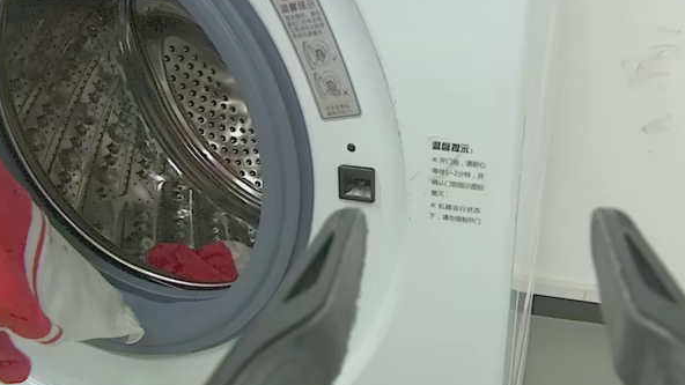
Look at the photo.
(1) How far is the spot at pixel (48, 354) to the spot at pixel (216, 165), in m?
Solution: 0.372 m
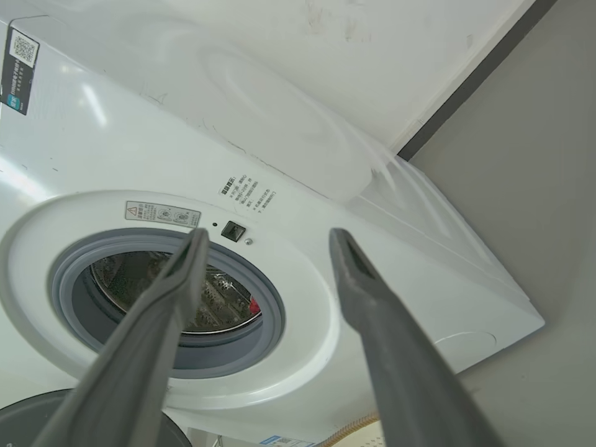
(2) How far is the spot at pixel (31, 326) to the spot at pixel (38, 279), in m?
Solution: 0.127 m
